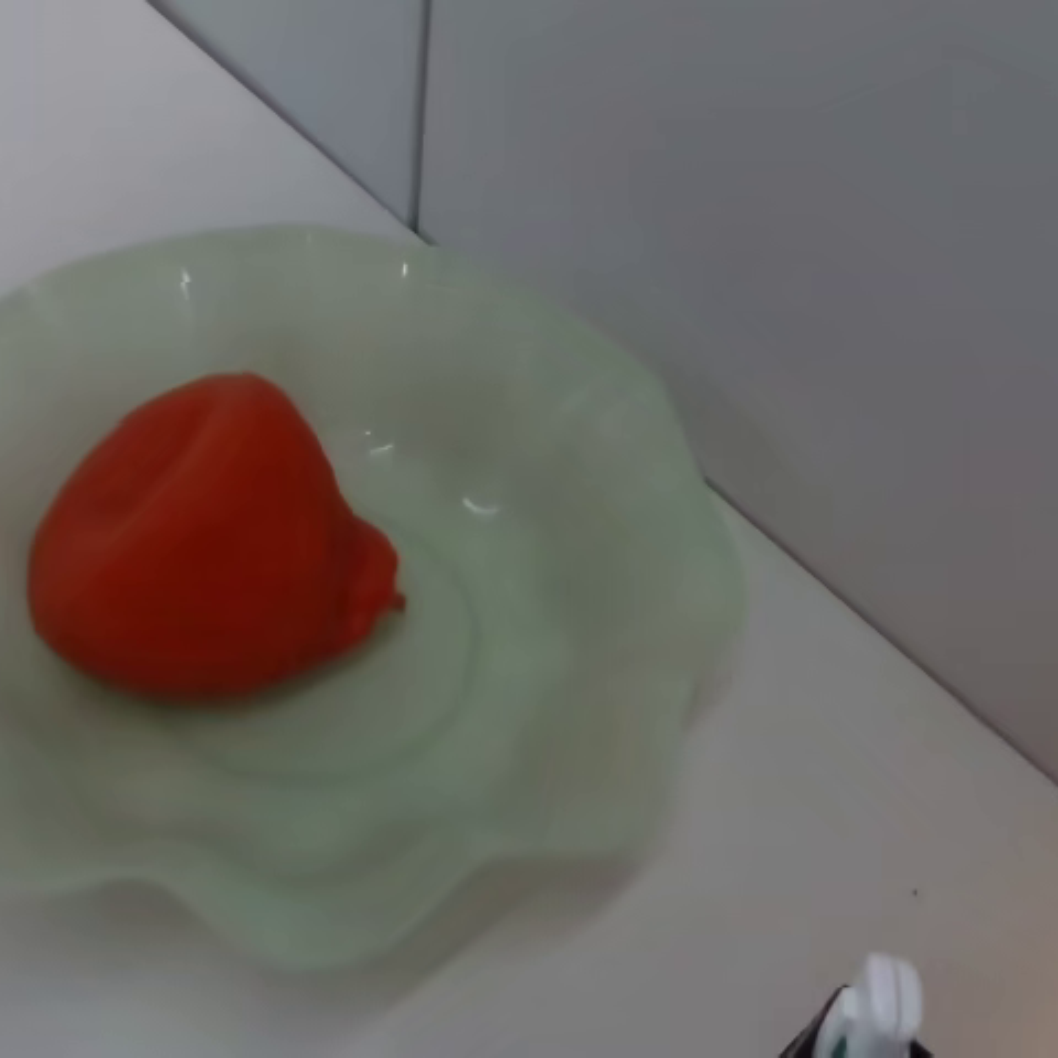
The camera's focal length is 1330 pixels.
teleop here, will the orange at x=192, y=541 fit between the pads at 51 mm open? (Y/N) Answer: N
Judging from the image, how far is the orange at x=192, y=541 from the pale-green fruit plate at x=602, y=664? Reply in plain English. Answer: Measured in 3D, the distance from the orange at x=192, y=541 to the pale-green fruit plate at x=602, y=664 is 110 mm.
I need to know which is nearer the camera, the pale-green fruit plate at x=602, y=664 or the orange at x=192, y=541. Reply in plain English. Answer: Between the pale-green fruit plate at x=602, y=664 and the orange at x=192, y=541, the lens is nearest to the orange.
